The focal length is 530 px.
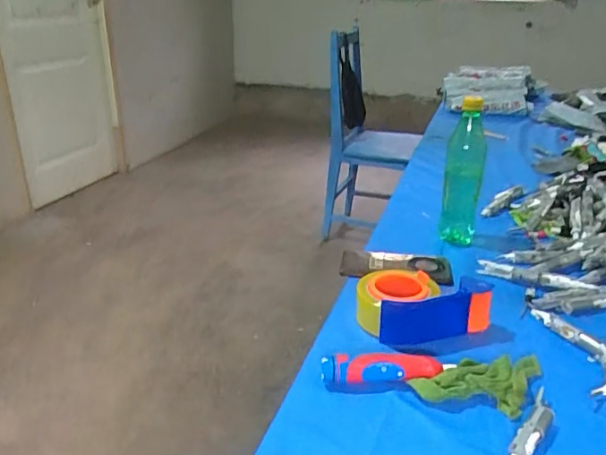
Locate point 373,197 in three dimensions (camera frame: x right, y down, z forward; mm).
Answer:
(341, -144, 2541)

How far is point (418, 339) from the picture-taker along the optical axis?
2.090ft

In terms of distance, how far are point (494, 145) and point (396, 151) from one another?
66.0 cm

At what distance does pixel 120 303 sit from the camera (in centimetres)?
188.8

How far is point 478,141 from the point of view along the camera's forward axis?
32.59 inches

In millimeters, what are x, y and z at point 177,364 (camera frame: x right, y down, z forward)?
(-382, 419, 1608)

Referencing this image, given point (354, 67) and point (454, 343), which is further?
point (354, 67)

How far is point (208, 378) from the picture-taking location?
58.79 inches

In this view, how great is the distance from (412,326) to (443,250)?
263mm

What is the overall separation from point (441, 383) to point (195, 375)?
109.7 centimetres

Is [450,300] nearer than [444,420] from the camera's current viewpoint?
No

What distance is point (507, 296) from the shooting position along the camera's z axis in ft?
2.39

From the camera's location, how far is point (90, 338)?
176.0cm

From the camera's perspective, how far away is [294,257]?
2.14m

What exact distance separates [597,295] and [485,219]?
0.934ft

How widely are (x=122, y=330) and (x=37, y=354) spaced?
261 millimetres

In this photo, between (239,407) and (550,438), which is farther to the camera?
(239,407)

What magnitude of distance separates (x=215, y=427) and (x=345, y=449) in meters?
0.94

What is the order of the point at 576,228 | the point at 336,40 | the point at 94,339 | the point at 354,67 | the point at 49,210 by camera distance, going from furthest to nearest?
the point at 49,210
the point at 354,67
the point at 336,40
the point at 94,339
the point at 576,228

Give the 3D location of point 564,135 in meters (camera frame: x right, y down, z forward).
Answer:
(0.734, -0.258, 1.481)

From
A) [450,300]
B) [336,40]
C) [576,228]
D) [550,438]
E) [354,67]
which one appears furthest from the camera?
[354,67]

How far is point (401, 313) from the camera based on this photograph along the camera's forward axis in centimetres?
62.6

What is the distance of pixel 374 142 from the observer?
2.20 metres
